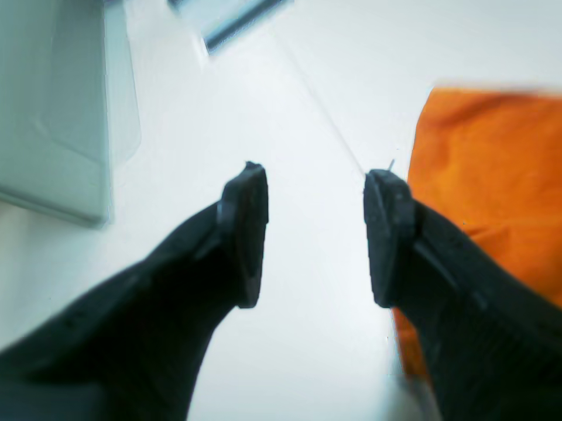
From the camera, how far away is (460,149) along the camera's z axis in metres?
0.259

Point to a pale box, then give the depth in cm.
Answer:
[27,106], 46.4 cm

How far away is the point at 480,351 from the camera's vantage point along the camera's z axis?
57 mm

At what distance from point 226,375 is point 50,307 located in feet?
0.973

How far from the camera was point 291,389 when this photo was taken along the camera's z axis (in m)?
0.245

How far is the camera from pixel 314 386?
23.8 cm

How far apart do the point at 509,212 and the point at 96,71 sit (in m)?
0.715

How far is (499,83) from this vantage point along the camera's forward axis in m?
0.264

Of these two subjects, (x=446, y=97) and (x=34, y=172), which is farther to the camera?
(x=34, y=172)

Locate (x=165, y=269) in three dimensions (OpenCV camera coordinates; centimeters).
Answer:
(-2.4, 1.3, 7.1)

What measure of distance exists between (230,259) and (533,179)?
9.86 inches

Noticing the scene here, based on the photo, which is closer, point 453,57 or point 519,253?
point 519,253

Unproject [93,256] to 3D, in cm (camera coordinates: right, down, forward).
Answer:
(-24.0, 6.0, 44.4)

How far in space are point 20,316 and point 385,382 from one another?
1.618 ft

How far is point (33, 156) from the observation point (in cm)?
43.2

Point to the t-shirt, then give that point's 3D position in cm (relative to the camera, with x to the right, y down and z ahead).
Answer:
(553, 193), at (20.1, -1.2, 21.1)

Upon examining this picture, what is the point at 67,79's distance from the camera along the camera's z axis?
1.836ft

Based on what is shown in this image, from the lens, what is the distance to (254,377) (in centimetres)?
26.4

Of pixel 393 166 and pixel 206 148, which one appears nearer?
pixel 393 166
